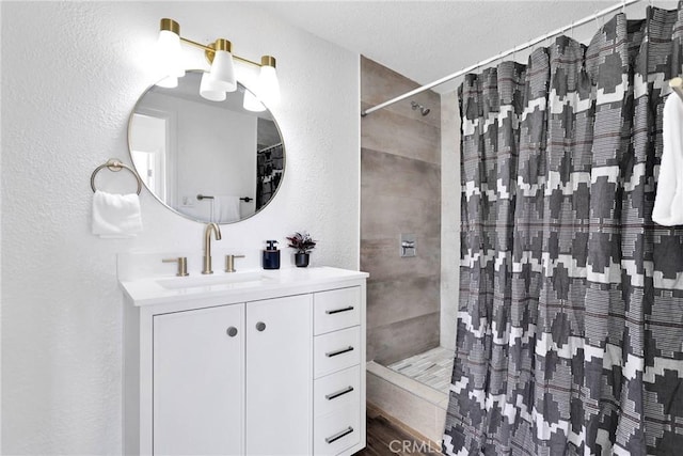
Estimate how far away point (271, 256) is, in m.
1.807
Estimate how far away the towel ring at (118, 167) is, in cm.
140.9
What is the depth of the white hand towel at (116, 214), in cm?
138.2
